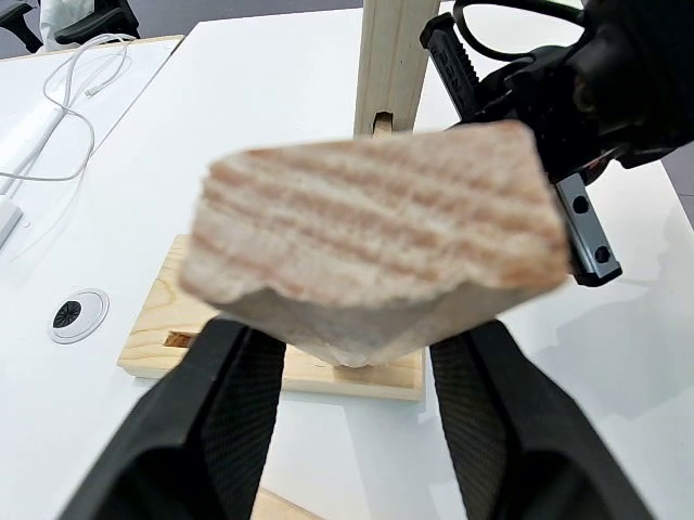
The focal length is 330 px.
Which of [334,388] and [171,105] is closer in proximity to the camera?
[334,388]

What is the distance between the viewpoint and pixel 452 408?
7.5 centimetres

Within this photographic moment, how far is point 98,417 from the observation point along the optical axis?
233mm

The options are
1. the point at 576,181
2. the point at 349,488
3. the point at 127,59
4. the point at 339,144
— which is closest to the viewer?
the point at 339,144

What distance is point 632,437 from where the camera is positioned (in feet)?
0.679

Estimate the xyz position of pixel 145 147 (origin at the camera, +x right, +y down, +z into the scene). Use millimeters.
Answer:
(-241, -159, 382)

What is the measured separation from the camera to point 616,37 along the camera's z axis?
0.110 metres

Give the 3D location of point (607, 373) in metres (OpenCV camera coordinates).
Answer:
(0.175, 0.061, 0.227)

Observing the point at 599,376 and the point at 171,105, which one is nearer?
the point at 599,376

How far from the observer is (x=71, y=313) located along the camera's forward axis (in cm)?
27.7

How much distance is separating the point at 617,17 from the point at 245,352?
0.516 feet

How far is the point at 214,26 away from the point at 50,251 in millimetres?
440

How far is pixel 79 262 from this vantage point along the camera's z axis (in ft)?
0.999

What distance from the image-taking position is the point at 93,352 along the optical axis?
0.848 feet

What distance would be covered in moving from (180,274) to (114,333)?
273 millimetres

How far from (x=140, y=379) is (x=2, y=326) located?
5.73 inches

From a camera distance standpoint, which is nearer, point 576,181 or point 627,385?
point 576,181

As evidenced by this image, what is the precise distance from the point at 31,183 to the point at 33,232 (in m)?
0.081

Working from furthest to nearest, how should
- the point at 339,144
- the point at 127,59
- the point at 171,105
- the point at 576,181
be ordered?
the point at 127,59 → the point at 171,105 → the point at 576,181 → the point at 339,144

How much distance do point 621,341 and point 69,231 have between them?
0.492 meters

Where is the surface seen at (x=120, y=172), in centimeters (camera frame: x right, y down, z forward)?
(-25.7, -12.3, 36.3)

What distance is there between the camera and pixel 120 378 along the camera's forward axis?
0.811 ft

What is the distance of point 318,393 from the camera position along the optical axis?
0.742 feet
